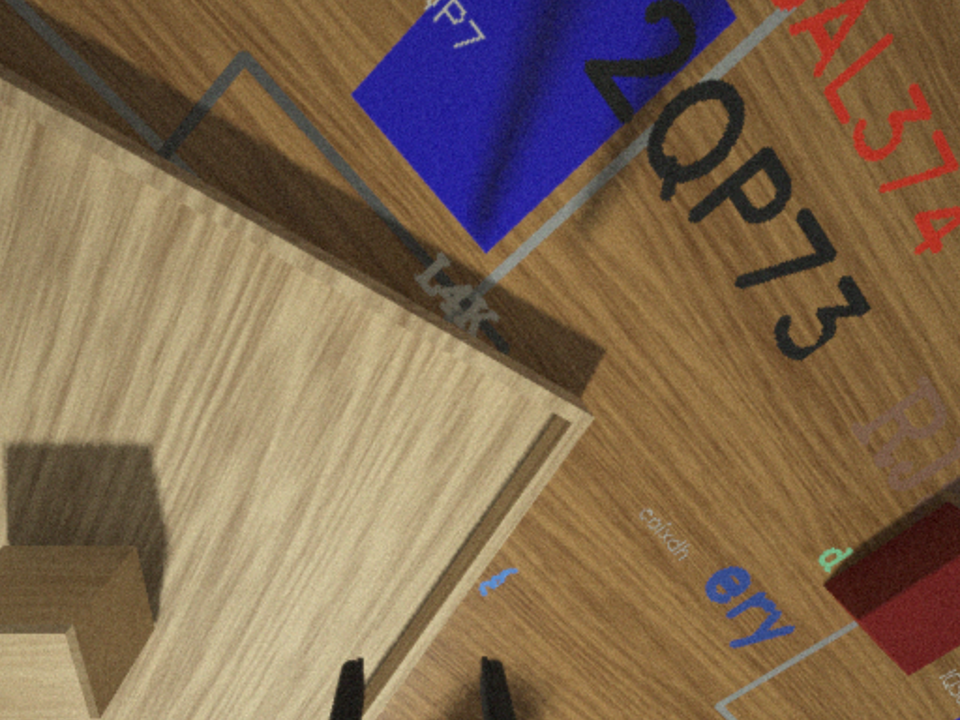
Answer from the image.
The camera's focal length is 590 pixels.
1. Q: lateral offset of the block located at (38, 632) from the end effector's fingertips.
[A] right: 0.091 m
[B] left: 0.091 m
B
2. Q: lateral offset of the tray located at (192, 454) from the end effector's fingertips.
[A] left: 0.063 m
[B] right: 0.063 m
A
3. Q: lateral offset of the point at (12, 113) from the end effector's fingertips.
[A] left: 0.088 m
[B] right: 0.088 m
A
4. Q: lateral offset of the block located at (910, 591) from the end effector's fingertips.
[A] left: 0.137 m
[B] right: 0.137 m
B
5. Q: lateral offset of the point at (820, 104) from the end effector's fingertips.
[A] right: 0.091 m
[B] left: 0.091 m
A
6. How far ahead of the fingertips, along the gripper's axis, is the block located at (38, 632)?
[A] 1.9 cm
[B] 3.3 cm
B
